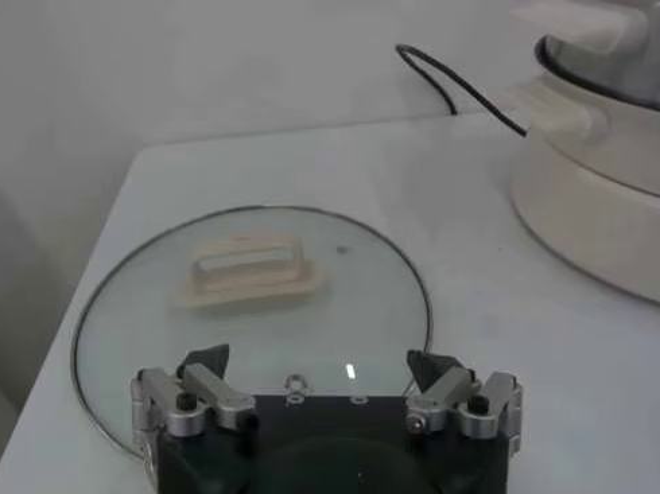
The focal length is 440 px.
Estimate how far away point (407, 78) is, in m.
0.601
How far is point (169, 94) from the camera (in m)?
0.573
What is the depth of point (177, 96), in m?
0.575
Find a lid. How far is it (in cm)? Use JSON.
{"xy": [280, 280], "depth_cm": 33.5}
